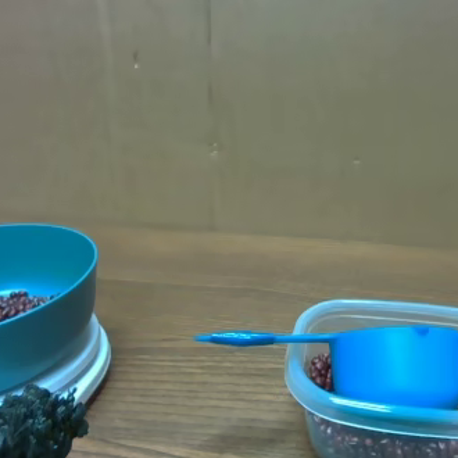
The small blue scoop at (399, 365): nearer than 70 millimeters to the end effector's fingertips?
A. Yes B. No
B.
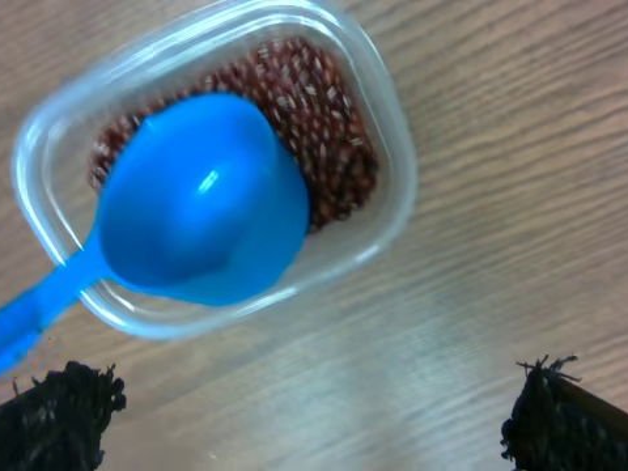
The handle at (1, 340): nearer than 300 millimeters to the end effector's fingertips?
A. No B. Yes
B.
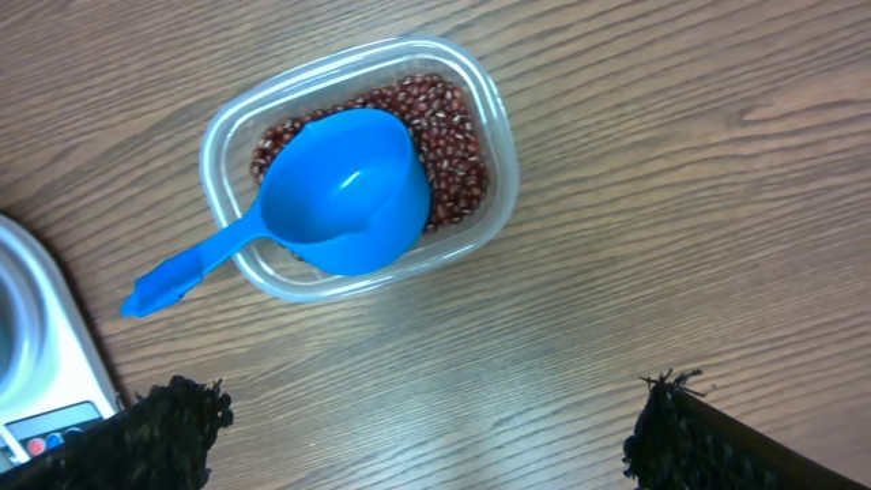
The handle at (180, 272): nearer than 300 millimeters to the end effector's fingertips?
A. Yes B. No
A.
